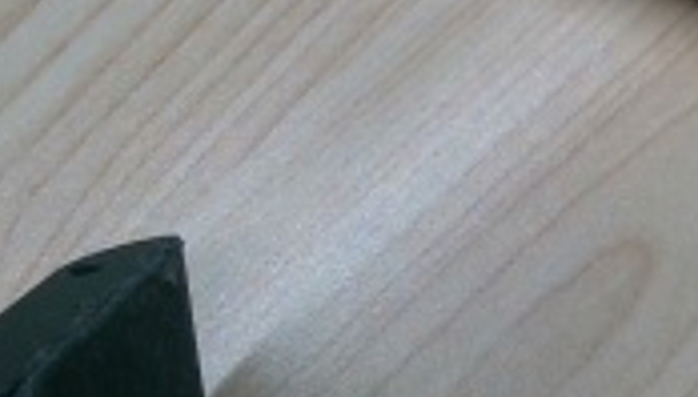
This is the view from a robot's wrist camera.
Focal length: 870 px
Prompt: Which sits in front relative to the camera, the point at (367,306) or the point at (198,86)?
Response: the point at (367,306)

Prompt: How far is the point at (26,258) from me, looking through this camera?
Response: approx. 11.7 centimeters

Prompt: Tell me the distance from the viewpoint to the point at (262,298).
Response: approx. 10.9 centimeters

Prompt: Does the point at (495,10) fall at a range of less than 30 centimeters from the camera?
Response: yes

